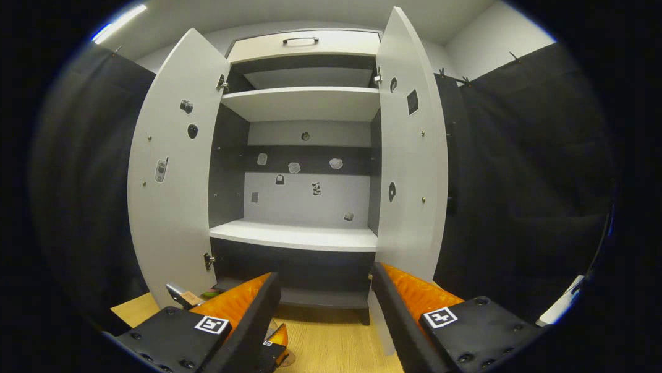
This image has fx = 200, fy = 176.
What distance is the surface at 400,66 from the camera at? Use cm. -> 31.4 centimeters
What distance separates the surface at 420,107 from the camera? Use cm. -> 26.1 centimeters
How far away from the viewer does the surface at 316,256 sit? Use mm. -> 785 millimeters
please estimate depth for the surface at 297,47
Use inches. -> 17.9 inches
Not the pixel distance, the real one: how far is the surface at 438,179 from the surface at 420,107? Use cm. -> 13.5 centimeters
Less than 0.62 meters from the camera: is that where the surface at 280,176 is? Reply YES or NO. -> NO
